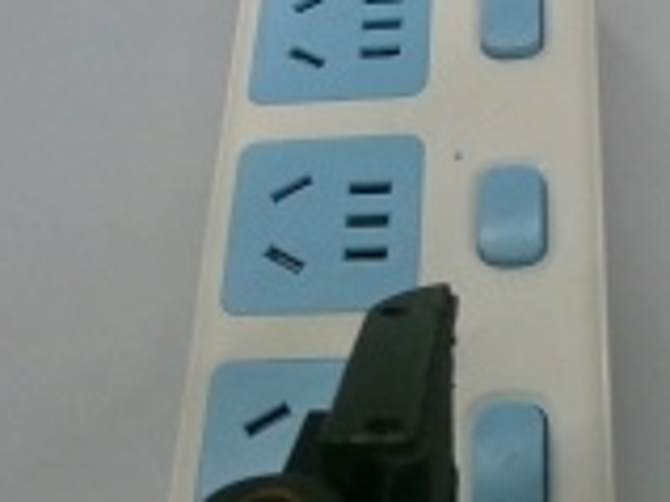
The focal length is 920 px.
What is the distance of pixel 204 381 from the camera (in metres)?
0.156

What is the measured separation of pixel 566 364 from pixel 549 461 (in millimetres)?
16

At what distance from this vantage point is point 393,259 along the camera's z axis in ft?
0.513

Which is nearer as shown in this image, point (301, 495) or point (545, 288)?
point (301, 495)

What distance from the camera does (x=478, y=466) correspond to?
0.452 ft

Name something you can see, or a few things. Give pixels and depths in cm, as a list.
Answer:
- blue switch (511, 221): 15.2 cm

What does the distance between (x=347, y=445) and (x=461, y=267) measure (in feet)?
0.270

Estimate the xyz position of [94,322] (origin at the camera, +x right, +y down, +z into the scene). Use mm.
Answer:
(-49, 15, 203)

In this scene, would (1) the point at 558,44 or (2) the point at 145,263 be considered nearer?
(1) the point at 558,44

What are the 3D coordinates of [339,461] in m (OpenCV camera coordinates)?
(0.001, 0.017, 0.074)

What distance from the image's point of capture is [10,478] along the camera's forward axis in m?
0.192

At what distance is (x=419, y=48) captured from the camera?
0.570ft

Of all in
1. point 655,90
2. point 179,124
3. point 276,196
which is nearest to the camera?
point 276,196

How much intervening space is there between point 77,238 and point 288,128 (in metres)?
0.065

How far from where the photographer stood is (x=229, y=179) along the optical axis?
173 mm

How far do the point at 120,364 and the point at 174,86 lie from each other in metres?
0.068

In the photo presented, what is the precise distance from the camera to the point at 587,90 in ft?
0.529

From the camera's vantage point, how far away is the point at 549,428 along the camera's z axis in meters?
0.138
